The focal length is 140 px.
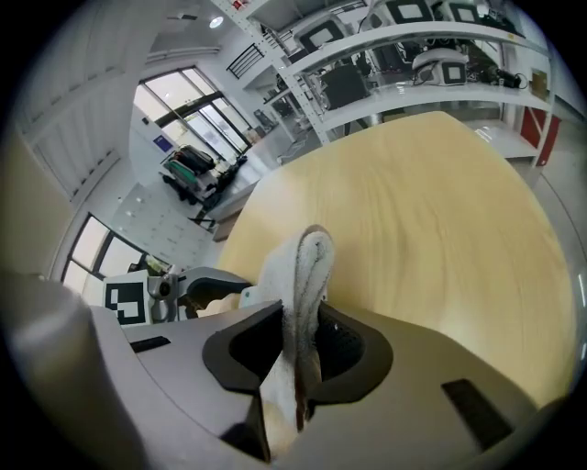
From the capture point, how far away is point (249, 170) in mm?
2639

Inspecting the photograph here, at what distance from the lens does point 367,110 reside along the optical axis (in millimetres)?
555

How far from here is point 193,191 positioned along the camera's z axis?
2.490m

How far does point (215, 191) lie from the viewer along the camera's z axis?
112.13 inches

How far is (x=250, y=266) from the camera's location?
0.794ft

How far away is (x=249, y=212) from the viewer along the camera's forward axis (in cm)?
38.6

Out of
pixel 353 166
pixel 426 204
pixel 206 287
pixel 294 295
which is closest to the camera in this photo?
pixel 294 295

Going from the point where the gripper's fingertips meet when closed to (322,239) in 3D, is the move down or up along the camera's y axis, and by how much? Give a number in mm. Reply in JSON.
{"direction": "up", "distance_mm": 49}

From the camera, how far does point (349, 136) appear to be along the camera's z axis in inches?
11.90

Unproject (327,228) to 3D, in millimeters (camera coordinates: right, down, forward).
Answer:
(38, -7, 189)

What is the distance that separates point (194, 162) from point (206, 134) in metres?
1.900

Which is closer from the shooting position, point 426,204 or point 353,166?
point 426,204

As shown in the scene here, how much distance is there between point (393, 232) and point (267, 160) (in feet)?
8.460

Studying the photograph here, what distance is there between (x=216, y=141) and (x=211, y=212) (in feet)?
8.955

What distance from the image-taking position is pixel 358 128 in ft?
3.485

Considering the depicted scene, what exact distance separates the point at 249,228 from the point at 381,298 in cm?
30.8

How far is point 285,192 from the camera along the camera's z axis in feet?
1.050

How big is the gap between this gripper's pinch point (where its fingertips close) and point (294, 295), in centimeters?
2.4

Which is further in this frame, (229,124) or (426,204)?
(229,124)

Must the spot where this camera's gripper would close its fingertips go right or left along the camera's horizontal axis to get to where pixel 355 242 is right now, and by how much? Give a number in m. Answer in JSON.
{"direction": "right", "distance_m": 0.071}

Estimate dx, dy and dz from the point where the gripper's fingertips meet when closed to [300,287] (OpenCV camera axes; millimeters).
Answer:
(7, -17, -18)

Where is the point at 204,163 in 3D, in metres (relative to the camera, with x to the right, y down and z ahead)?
(-2.114, -1.543, 2.537)

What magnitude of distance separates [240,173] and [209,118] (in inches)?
114.97

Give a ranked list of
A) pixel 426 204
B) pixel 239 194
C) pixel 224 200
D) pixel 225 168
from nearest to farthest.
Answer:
pixel 426 204 < pixel 239 194 < pixel 224 200 < pixel 225 168

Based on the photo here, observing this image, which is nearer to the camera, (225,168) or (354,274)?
(354,274)

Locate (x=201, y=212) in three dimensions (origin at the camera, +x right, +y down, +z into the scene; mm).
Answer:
(-2275, -479, 2780)

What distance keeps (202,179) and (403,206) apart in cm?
372.0
